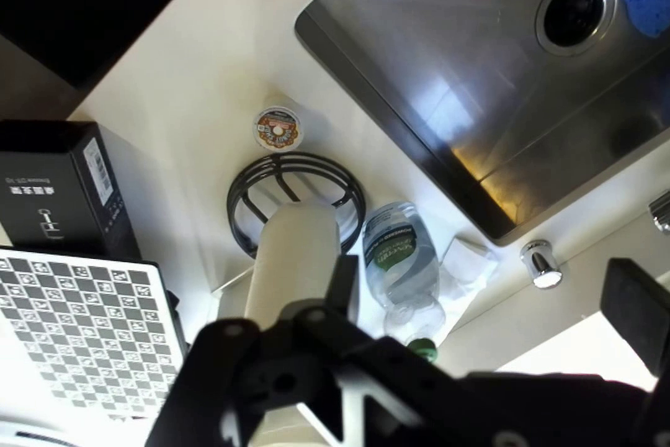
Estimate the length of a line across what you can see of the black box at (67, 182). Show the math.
Actual size ~ 13.0 cm
Edge pixels: (66, 251), (69, 121)
Size in pixels = sqrt((69 - 66)**2 + (251 - 121)**2) = 130 px
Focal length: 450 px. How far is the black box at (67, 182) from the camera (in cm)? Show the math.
Depth = focal length * actual size / size in pixels = 450 * 13.0 / 130 = 45.0 cm
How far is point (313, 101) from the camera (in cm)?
48.1
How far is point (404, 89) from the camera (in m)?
0.67
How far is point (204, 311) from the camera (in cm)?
63.7
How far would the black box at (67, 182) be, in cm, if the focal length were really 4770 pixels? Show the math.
Depth = focal length * actual size / size in pixels = 4770 * 13.0 / 130 = 477.0 cm
